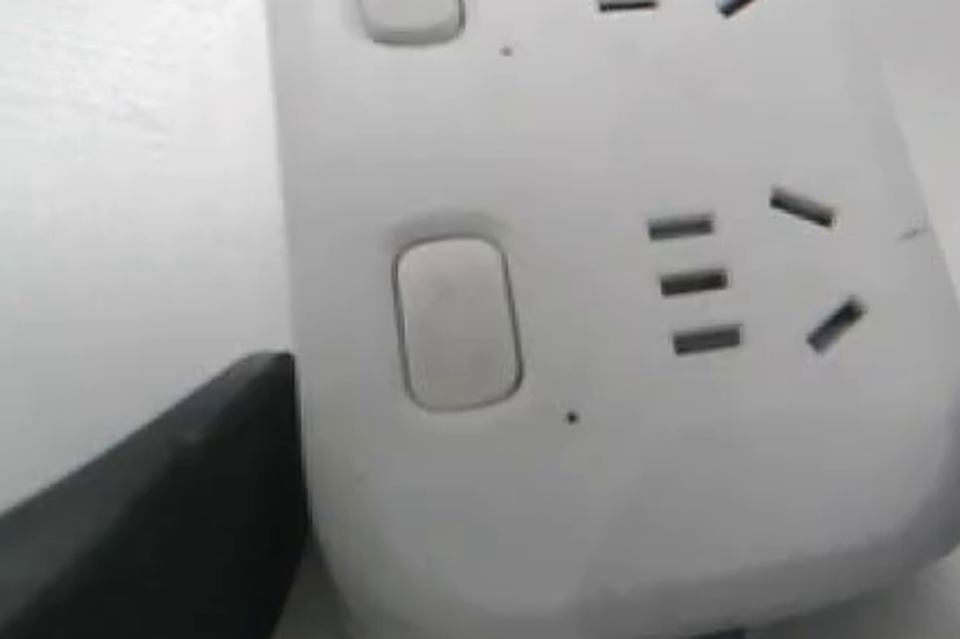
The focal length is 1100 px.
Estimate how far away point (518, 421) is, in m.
0.11
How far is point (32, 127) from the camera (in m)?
0.14
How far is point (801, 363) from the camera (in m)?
0.11
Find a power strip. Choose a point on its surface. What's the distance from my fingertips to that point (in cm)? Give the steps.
Where the fingertips would meet: at (654, 481), depth: about 12.0 cm
Power strip: at (623, 147), depth: about 12.1 cm
Forward = object depth - fingertip depth = 12.1 - 12.0 = 0.1 cm
Right of the fingertips: about -0.3 cm
Down from the fingertips: about -3.6 cm
Straight-line distance = sqrt(forward^2 + right^2 + down^2) = sqrt(0.1^2 + (-0.3)^2 + (-3.6)^2) = 3.6 cm
